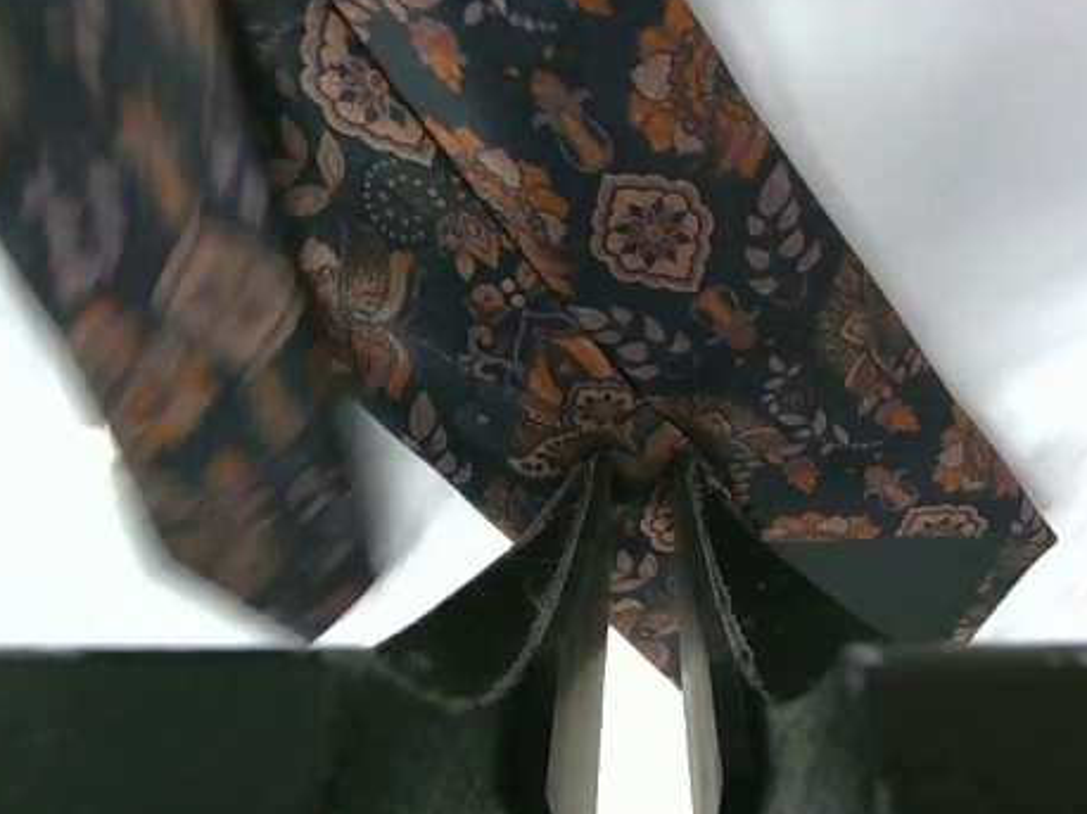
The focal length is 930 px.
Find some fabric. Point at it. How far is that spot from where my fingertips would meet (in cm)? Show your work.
Where the fingertips would meet: pixel (638, 480), depth ≈ 14.9 cm
Fabric: pixel (319, 86), depth ≈ 10.6 cm
Ahead = object depth - fingertip depth = 10.6 - 14.9 = -4.3 cm
Right of the fingertips ≈ -3.6 cm
Down from the fingertips ≈ -5.1 cm
Straight-line distance = √(ahead² + right² + down²) = √((-4.3)² + (-3.6)² + (-5.1)²) = 7.6 cm
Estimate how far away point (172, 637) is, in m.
0.162
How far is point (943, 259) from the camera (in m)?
0.136
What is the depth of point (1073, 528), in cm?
18.3
